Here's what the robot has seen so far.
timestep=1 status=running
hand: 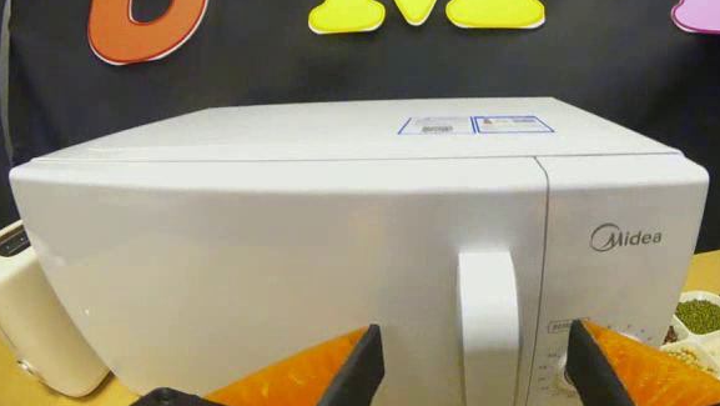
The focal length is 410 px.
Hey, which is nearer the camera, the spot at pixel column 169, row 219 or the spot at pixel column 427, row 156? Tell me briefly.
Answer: The spot at pixel column 427, row 156.
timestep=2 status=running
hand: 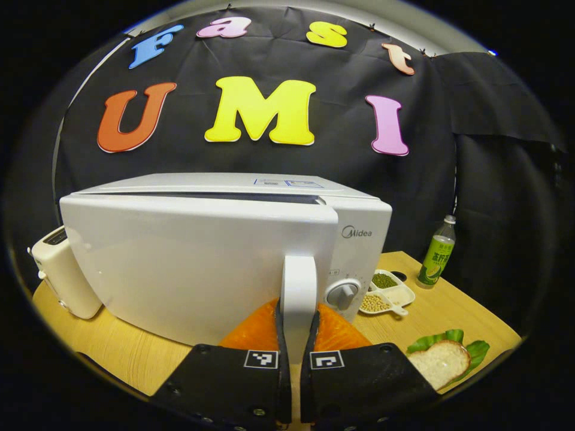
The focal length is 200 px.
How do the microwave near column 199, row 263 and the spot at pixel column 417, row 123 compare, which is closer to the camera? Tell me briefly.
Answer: Should be the microwave near column 199, row 263.
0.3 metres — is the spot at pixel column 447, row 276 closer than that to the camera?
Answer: No
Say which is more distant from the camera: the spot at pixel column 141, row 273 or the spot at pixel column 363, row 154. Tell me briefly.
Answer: It would be the spot at pixel column 363, row 154.
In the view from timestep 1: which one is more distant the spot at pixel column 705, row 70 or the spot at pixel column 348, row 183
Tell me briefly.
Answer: It would be the spot at pixel column 705, row 70.
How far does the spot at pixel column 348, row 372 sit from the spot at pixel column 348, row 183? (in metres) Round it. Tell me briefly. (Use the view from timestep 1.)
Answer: 0.07 metres or so.
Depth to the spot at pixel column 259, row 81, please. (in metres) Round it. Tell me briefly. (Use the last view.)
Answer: 0.51 metres from the camera.
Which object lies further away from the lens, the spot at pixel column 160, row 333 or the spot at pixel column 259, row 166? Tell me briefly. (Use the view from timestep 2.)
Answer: The spot at pixel column 259, row 166 is further.
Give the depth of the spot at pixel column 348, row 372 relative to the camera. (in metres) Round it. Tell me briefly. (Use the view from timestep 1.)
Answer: Roughly 0.12 metres from the viewpoint.
